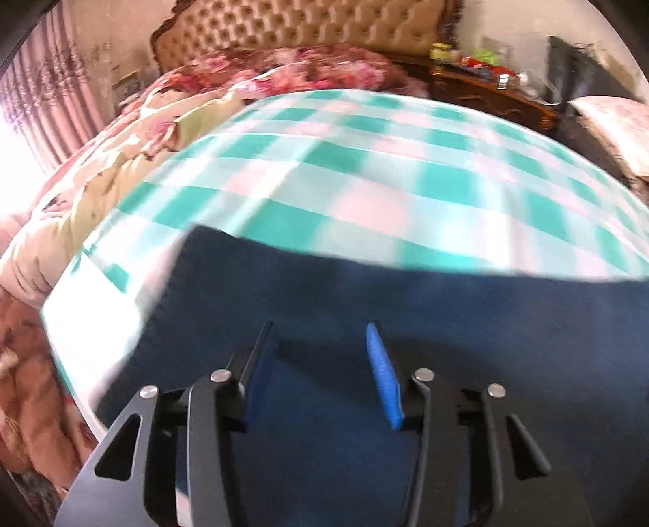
The surface at <302, 360> sits 11.6 centimeters from the camera.
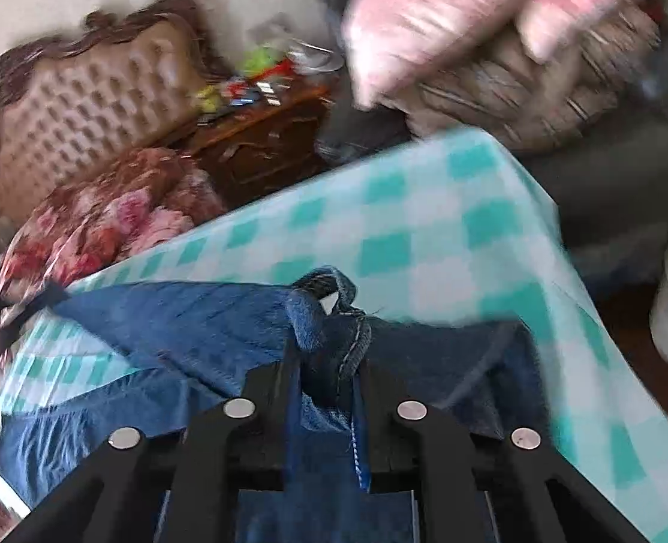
The surface at <376, 192> sits 44.0 centimeters from the camera.
